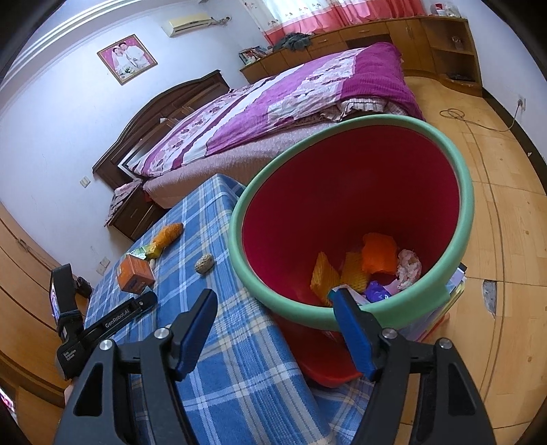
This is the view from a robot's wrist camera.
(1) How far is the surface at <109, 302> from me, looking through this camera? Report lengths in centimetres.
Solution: 35.9 centimetres
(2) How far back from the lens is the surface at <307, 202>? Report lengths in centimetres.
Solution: 30.9 centimetres
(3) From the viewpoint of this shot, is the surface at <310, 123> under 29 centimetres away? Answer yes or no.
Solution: No
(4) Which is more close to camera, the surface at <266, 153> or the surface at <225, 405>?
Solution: The surface at <225, 405>
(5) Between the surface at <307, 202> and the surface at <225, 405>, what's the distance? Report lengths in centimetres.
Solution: 27.8 centimetres
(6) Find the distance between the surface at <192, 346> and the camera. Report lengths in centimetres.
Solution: 7.7 centimetres
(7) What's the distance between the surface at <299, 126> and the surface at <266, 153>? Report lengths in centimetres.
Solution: 14.8 centimetres
